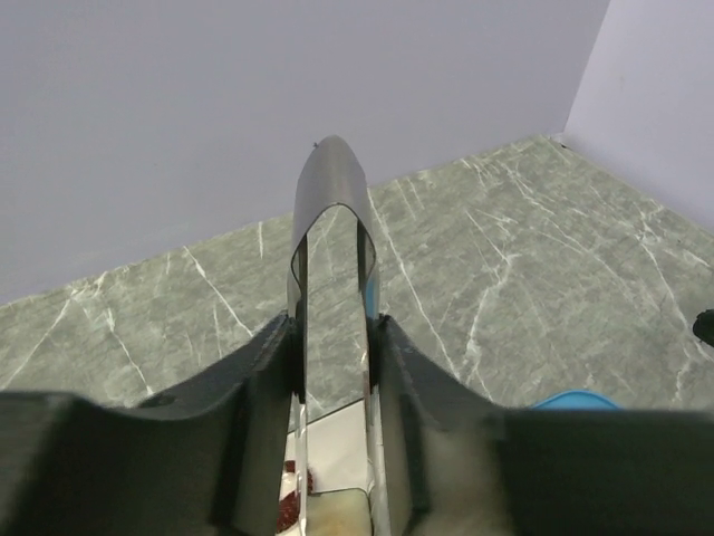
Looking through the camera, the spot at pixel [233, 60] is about 16 inches away.
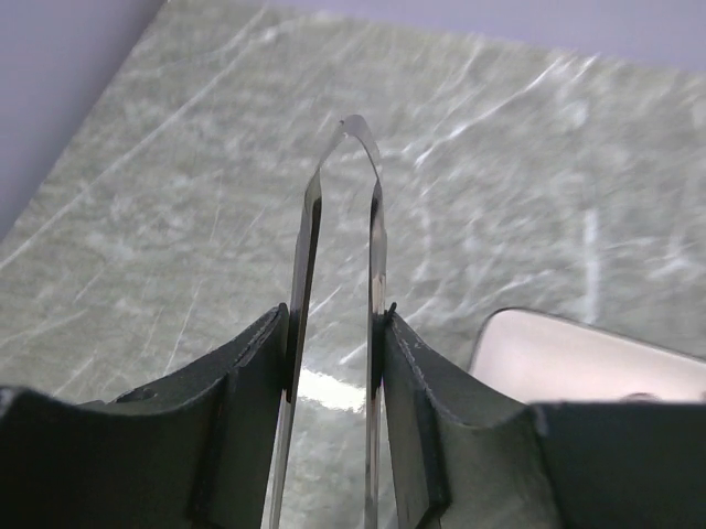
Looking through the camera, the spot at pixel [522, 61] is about 16 inches away.
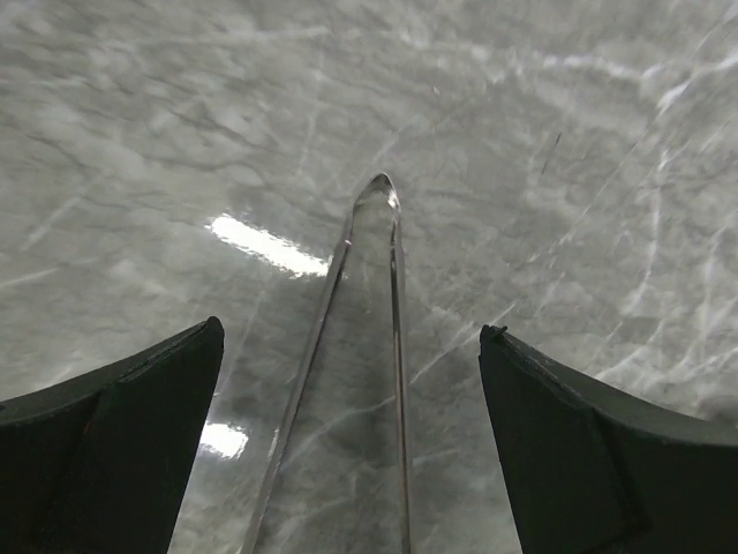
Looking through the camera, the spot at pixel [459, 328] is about 8 inches away.
